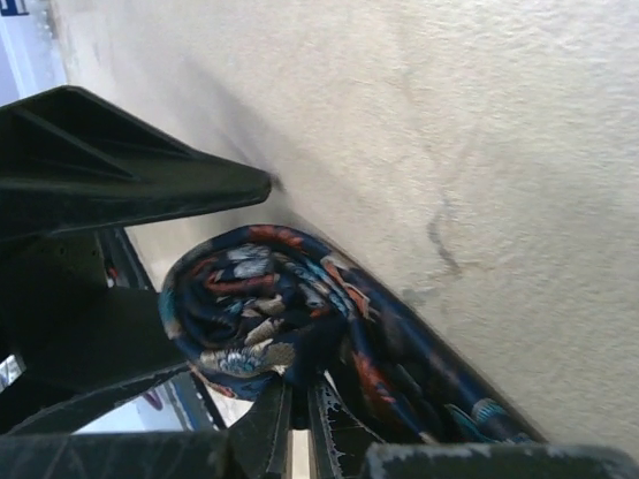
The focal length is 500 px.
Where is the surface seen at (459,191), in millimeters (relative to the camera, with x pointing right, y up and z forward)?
(27, 9, 97)

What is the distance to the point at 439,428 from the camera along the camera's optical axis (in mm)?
109

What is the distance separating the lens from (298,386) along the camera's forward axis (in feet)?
0.412

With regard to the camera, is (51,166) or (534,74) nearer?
(534,74)

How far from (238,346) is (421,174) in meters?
0.065

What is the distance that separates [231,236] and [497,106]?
0.092 meters

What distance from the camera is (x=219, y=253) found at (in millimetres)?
151

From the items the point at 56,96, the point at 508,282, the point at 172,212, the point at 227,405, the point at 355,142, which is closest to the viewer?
the point at 508,282

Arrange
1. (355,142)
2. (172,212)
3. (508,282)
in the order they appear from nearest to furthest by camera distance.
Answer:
(508,282) → (355,142) → (172,212)

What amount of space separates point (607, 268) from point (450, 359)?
4.2cm

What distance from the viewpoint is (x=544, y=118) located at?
78 mm

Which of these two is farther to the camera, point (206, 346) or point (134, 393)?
point (134, 393)

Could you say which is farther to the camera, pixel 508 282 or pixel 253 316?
pixel 253 316

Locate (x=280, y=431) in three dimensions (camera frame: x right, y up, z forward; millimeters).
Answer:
(-7, -36, 92)

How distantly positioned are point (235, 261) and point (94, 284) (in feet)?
0.291

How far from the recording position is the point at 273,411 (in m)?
0.103

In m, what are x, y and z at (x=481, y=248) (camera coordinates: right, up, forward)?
(0.031, -0.002, 0.096)

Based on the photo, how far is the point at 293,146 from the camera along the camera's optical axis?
0.486ft

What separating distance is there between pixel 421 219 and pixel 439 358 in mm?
31

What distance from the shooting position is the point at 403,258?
0.118m

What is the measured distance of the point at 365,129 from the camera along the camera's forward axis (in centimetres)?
11.7

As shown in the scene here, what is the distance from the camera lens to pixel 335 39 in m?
0.117

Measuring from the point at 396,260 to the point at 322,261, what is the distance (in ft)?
0.082
